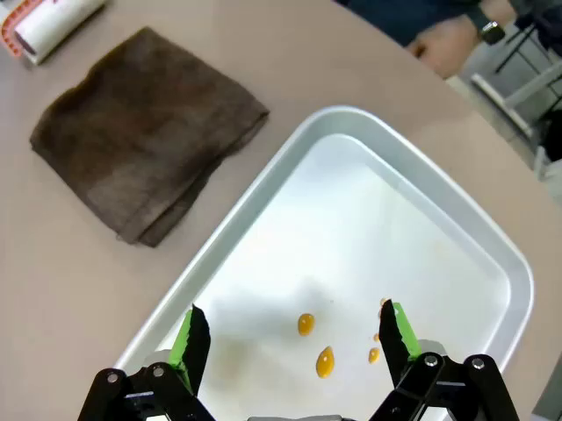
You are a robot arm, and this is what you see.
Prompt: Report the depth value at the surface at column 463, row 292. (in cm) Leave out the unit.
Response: 26.7

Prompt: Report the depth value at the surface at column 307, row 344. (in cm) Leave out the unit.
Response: 24.1

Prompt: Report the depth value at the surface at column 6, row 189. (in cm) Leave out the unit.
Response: 22.6

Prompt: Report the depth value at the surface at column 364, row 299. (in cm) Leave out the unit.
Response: 25.4

